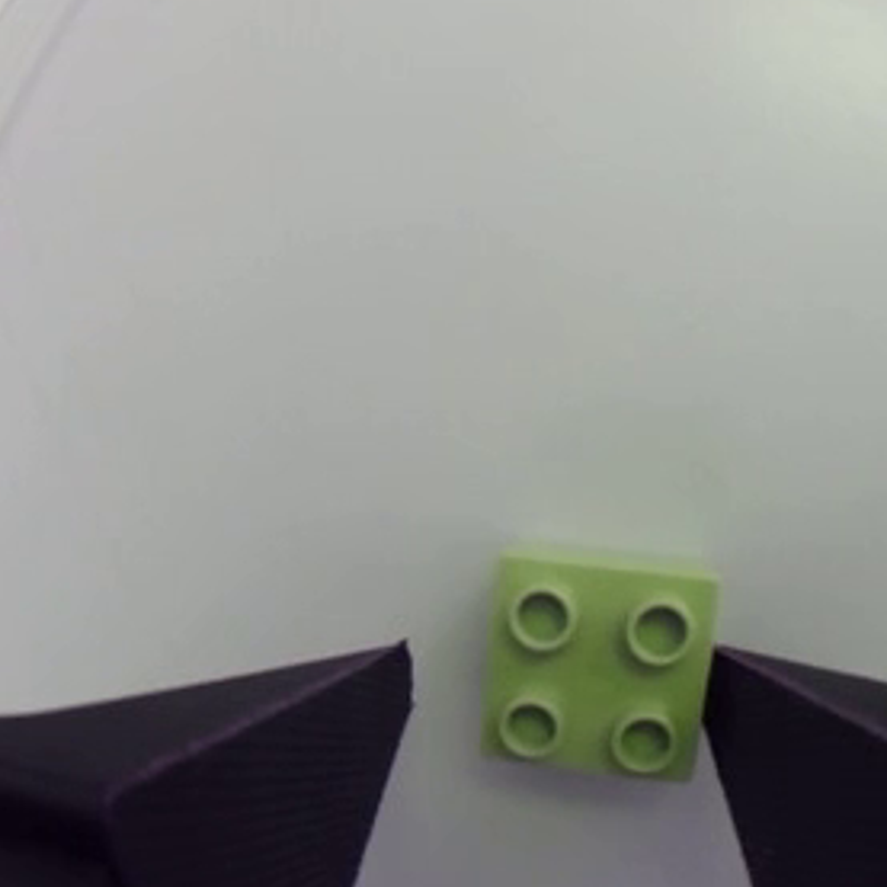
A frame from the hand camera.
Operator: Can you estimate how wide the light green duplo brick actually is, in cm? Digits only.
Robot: 3
